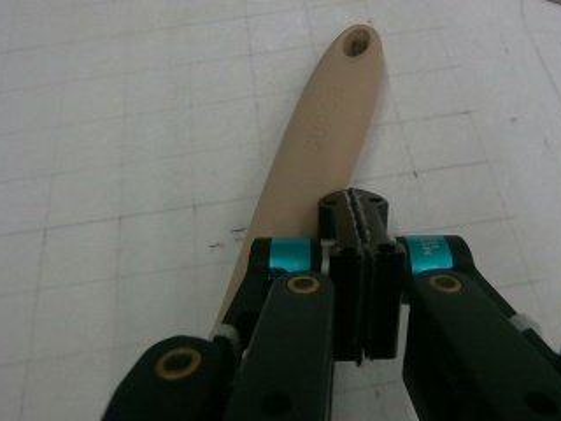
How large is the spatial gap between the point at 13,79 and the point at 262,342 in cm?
15.4

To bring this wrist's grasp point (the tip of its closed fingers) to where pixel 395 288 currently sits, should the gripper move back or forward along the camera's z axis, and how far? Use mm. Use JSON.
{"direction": "back", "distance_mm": 40}

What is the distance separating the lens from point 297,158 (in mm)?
99

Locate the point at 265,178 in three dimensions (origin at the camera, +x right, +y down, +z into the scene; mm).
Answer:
(-4, -10, 123)

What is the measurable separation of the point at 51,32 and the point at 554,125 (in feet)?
0.628

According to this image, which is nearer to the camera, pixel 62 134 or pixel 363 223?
pixel 363 223

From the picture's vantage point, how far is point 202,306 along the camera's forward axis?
11.0cm

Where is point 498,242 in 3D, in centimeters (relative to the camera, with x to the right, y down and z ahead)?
(6.4, 1.0, 10.7)

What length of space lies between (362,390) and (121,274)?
0.076m

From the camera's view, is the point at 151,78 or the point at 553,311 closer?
the point at 553,311

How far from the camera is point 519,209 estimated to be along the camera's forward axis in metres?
0.110

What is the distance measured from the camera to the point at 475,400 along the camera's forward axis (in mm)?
46

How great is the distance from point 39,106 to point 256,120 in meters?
0.081

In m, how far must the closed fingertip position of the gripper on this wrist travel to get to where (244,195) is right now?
0.032

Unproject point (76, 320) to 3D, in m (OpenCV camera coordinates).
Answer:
(-0.058, 0.031, 0.113)

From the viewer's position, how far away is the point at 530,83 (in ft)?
0.414

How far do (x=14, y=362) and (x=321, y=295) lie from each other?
0.097m

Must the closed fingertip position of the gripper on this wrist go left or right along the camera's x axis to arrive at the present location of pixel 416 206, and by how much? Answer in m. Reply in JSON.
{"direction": "right", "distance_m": 0.024}

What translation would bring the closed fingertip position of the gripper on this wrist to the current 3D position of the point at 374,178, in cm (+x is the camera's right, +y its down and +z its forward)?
(1.2, -1.7, 0.7)

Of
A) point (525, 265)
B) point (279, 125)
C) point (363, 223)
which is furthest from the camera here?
point (279, 125)

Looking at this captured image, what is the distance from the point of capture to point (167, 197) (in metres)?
0.125

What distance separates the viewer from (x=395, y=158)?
0.121 metres

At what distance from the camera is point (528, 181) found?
0.113 metres

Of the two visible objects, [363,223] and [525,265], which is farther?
[525,265]

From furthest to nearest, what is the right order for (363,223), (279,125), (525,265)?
(279,125), (525,265), (363,223)

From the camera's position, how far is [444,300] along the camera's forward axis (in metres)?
0.061

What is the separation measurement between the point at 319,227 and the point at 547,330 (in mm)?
69
